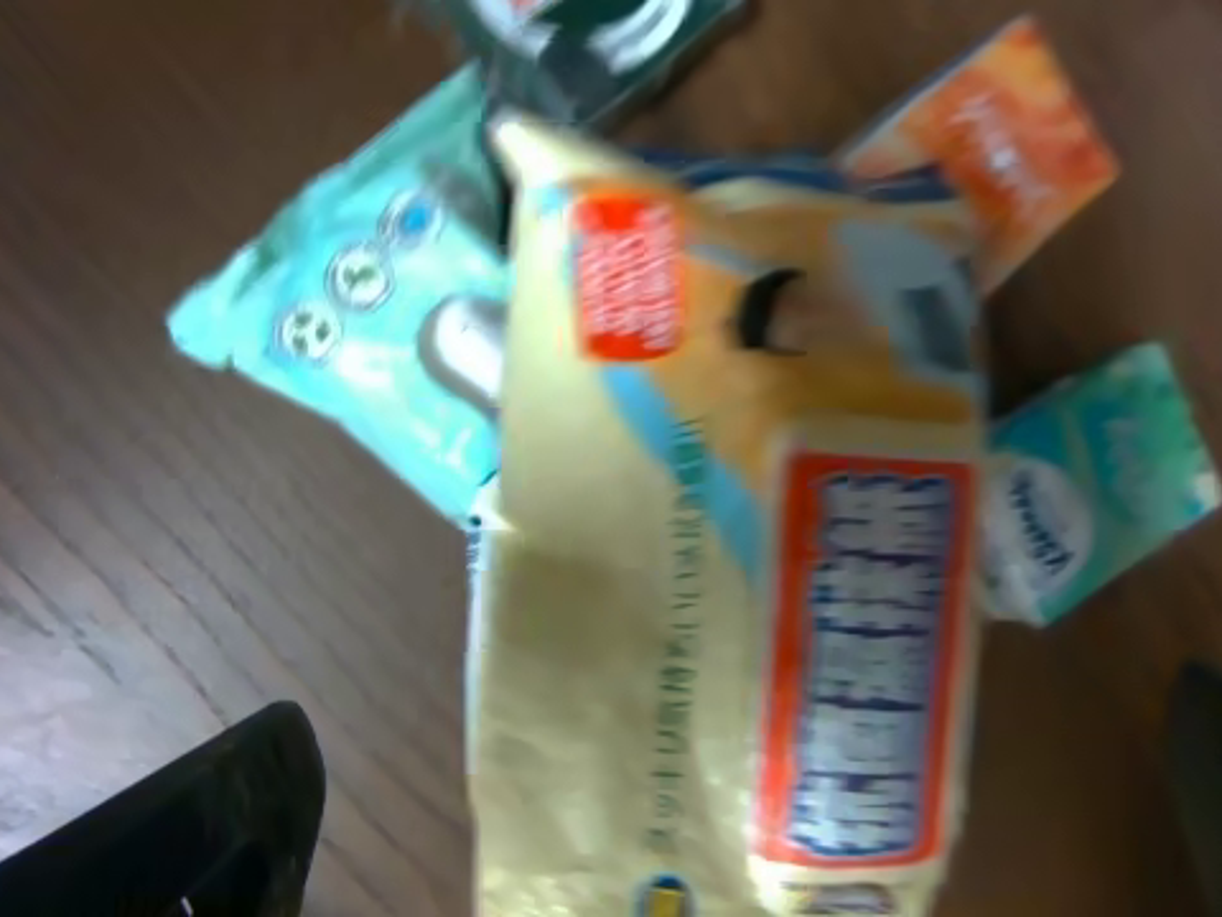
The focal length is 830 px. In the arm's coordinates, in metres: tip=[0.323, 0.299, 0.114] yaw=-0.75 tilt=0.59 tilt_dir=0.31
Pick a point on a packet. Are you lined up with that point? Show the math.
Packet: pixel (752, 485)
Spot straight below the gripper: (618, 670)
Gap right in the picture ≈ 0.021 m
Gap up in the picture ≈ 0.033 m
Picture right, in the arm's axes = (cos(yaw), sin(yaw)) = (cos(-0.75), sin(-0.75)) = (0.732, -0.682)
Picture up, in the arm's axes = (-sin(yaw), cos(yaw)) = (0.682, 0.732)
Move = gap right × picture right + gap up × picture up = 0.021 × (0.732, -0.682) + 0.033 × (0.682, 0.732) = (0.038, 0.010) m
Goal = tip + move = (0.323, 0.299) + (0.038, 0.010) = (0.361, 0.309) m
Distance to move = √(0.038² + 0.010²) = 0.039 m
Lined up (within 0.02 m)? 0.039 ≥ 0.02, so no
